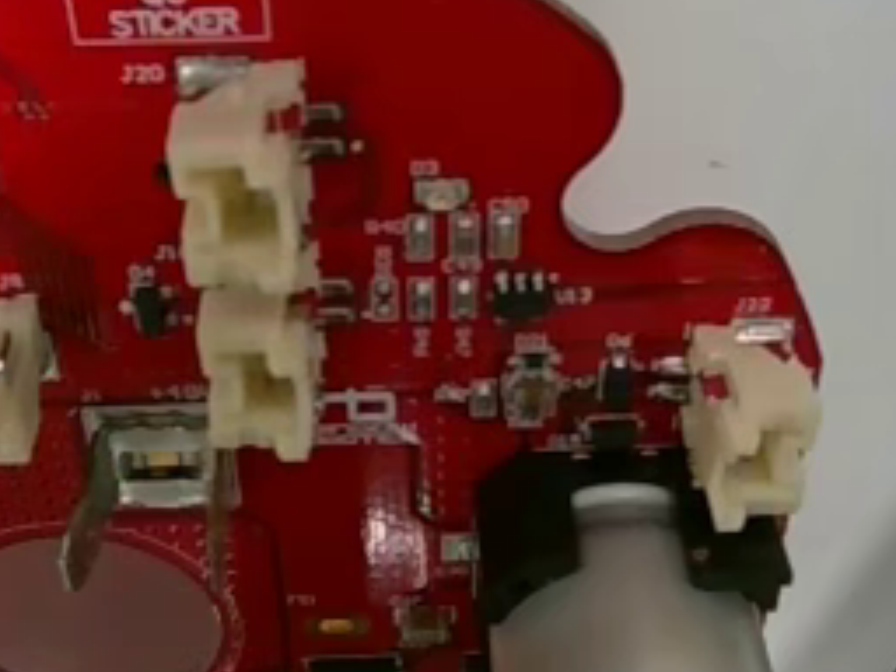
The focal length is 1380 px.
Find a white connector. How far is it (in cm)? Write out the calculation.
Location: (747, 432)
Endpoints: (750, 344), (750, 512)
Size in the image = 512 - 344 = 168 px
Actual size ≈ 1.1 cm
Distance from the camera = focal length · actual size / size in the image = 1380 · 1.1 / 168 = 9.0 cm
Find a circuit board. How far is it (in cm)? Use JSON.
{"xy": [1, 106], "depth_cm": 8.1}
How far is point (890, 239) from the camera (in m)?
0.108
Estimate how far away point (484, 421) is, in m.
0.096
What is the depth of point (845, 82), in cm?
10.3
